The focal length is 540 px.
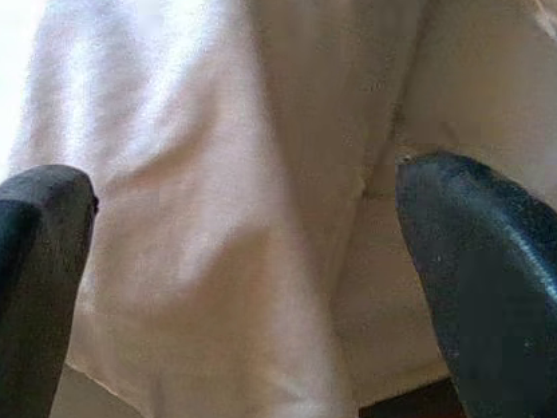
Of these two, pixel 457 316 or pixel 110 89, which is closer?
pixel 457 316

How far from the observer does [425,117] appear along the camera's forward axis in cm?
32.0

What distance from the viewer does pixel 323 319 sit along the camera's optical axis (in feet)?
0.561

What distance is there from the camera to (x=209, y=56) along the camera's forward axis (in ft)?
0.585

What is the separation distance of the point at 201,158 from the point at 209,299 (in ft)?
0.144

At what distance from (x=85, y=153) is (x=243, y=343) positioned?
0.079 meters

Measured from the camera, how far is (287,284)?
16.9 centimetres

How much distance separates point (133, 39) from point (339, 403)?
0.461 ft

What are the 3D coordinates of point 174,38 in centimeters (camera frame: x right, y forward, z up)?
(-3.6, 18.3, 5.8)

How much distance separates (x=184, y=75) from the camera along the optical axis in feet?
0.578

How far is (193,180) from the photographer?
16.6 centimetres

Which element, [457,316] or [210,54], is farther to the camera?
[210,54]

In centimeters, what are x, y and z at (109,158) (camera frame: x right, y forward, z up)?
(-5.4, 16.7, 1.6)

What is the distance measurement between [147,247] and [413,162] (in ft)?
0.311

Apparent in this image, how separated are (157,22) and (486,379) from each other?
160 millimetres

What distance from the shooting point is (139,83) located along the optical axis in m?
0.177

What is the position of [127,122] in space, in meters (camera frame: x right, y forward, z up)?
(-0.049, 0.171, 0.028)

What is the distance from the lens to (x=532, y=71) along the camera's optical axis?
34.6 cm

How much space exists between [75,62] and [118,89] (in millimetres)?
23

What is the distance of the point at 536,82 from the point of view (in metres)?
0.343
